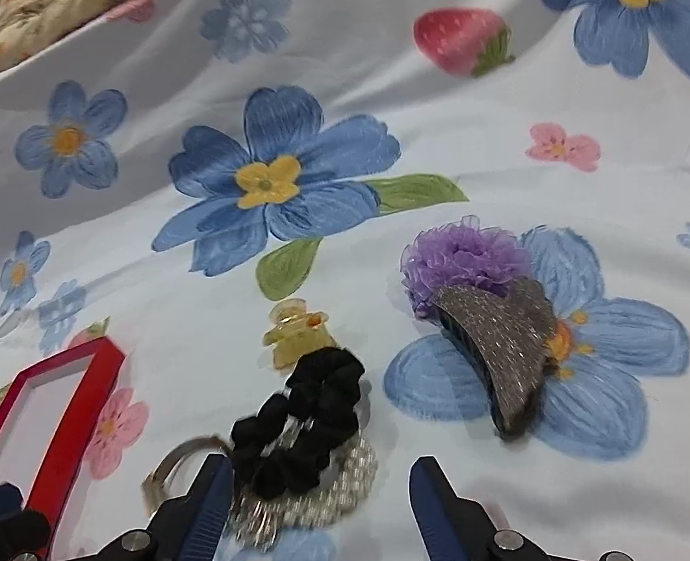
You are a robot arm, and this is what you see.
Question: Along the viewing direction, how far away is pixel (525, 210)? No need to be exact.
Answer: I'd estimate 11 inches.

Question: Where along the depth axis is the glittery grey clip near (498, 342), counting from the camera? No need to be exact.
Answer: About 7 inches from the camera.

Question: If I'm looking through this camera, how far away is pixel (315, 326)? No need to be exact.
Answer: 9 inches.

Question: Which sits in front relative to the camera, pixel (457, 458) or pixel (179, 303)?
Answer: I'd say pixel (457, 458).

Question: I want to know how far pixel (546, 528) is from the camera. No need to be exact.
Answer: I'd estimate 5 inches.

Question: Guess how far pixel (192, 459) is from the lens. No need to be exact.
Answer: 8 inches from the camera.

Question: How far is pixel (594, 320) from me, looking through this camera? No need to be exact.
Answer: Depth: 8 inches.

